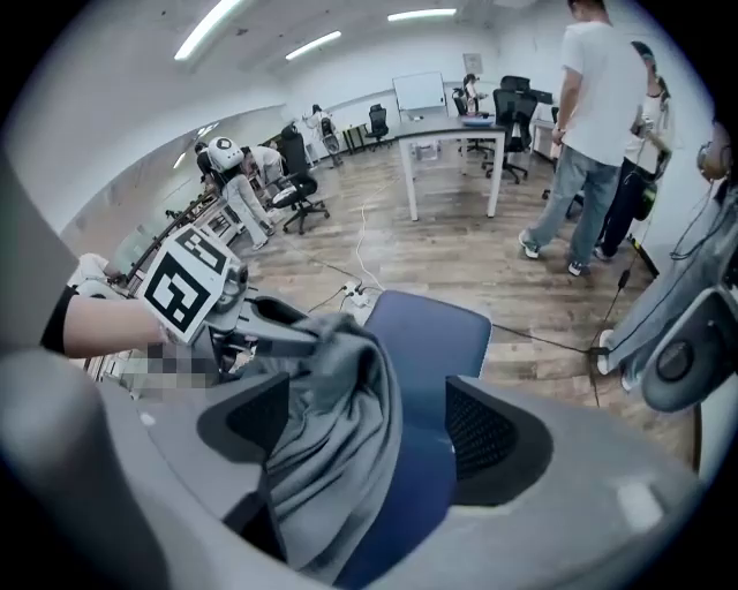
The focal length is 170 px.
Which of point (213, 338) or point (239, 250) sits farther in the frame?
point (239, 250)

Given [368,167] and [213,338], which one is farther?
[368,167]

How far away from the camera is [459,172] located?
191.8 centimetres

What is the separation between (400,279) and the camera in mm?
1156

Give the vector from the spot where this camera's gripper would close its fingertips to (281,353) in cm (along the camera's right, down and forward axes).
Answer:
(-8.3, 1.3, 6.3)

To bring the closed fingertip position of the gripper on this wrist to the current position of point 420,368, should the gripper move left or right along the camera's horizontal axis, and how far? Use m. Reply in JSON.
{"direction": "right", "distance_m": 0.154}

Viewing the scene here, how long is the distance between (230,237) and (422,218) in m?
3.284

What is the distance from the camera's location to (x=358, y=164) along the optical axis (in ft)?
10.513

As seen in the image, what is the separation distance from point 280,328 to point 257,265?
2091 millimetres

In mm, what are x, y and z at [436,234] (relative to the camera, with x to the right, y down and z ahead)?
(567, -460, 1326)

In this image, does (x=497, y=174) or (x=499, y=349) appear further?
(x=497, y=174)

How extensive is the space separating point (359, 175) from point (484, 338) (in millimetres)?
3123

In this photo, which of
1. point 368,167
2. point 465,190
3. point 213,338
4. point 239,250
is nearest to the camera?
point 213,338

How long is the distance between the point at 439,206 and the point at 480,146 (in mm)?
2156

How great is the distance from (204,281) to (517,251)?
1.544 metres

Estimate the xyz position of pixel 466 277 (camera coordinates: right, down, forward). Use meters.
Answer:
(0.639, -0.089, 1.027)

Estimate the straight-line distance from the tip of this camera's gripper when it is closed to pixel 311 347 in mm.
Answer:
95

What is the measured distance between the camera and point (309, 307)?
123.6 centimetres

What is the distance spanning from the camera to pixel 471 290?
37.96 inches

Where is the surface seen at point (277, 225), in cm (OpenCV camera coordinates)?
(-134.9, -99.7, 238.6)

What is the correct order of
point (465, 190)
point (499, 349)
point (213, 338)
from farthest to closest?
1. point (465, 190)
2. point (499, 349)
3. point (213, 338)

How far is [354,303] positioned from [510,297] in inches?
38.08

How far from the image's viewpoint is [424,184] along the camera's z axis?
1.891 metres

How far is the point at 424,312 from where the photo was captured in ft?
1.754

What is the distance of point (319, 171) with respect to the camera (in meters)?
3.774

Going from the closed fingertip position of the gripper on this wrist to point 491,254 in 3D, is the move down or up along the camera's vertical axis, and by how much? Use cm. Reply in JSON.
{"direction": "up", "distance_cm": 31.6}

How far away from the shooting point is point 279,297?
0.214m
